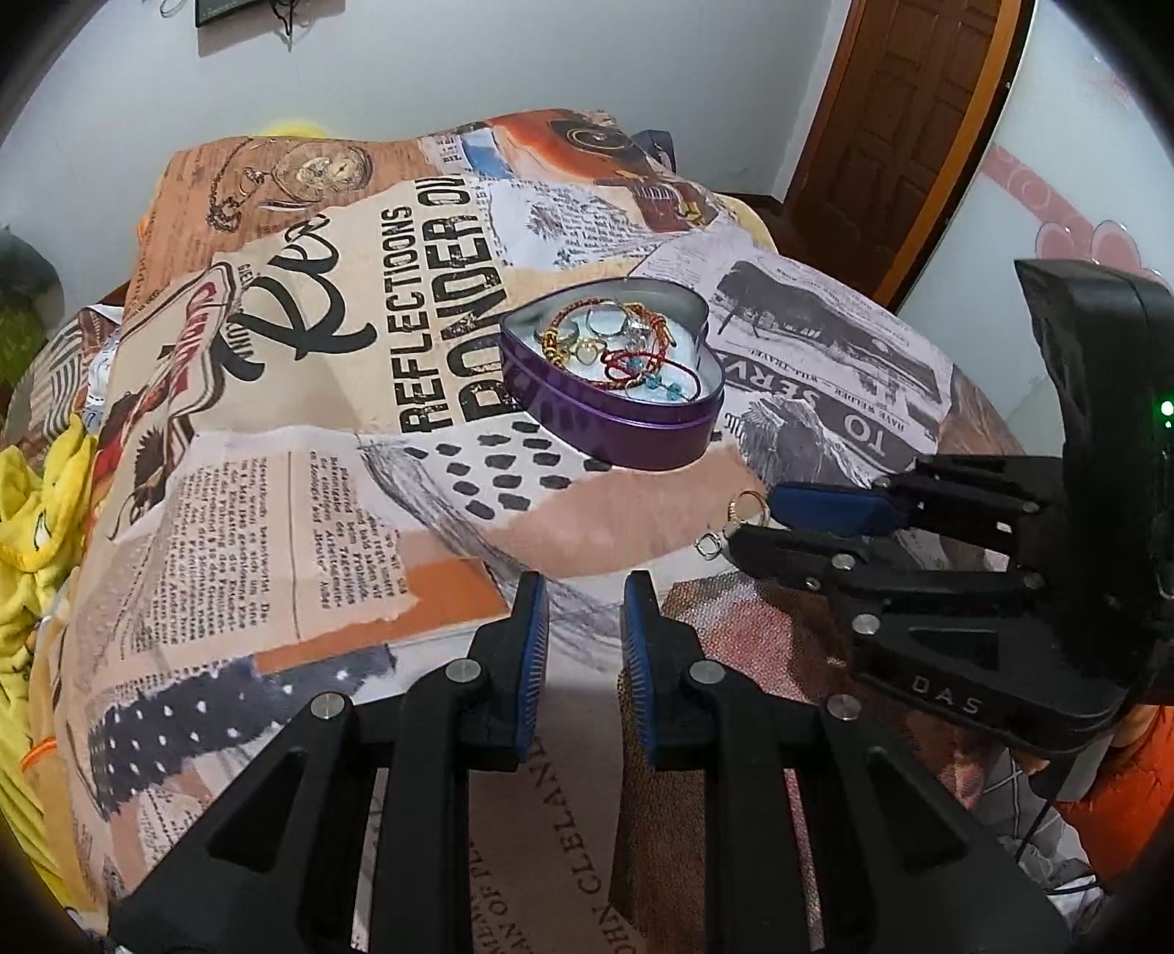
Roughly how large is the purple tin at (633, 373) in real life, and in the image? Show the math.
Physical span ~ 9.5 cm
Edges: (502, 373), (723, 373)
Span in the image = 723 - 502 = 221 px
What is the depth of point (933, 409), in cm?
21.7
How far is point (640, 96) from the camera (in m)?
1.164
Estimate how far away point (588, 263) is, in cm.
27.3
